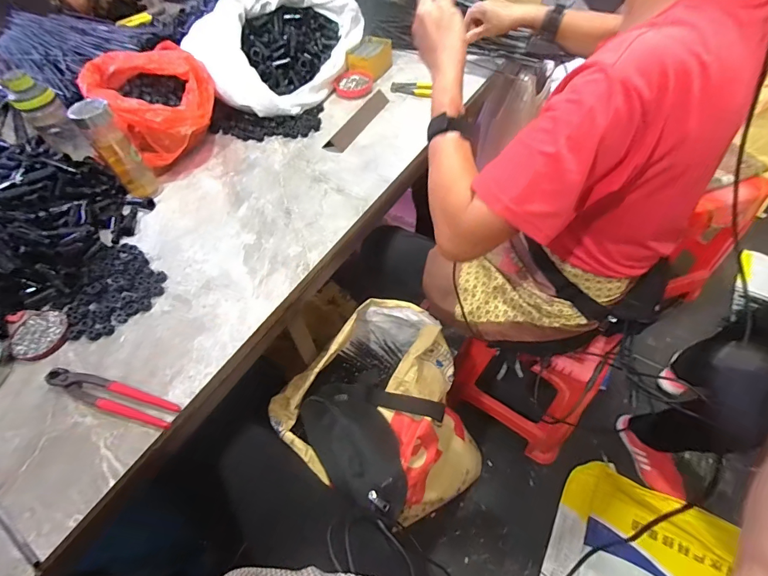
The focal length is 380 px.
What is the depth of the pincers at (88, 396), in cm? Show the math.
Edge pixels: (44, 376), (170, 422)
Real size ≈ 18.1 cm
Size in pixels = √((170 − 44)² + (422 − 376)²) = 134 px
Depth = focal length × real size ÷ size in pixels = 380 × 18.1 ÷ 134 = 51.3 cm
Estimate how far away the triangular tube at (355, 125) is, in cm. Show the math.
Edge pixels: (384, 94), (330, 151)
Real size ≈ 17.7 cm
Size in pixels = √((384 − 330)² + (151 − 94)²) = 79 px
Depth = focal length × real size ÷ size in pixels = 380 × 17.7 ÷ 79 = 85.1 cm
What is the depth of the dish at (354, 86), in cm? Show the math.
Edge pixels: (333, 85), (373, 85)
Real size ≈ 9.9 cm
Size in pixels = 373 − 333 = 40 px
Depth = focal length × real size ÷ size in pixels = 380 × 9.9 ÷ 40 = 94.0 cm
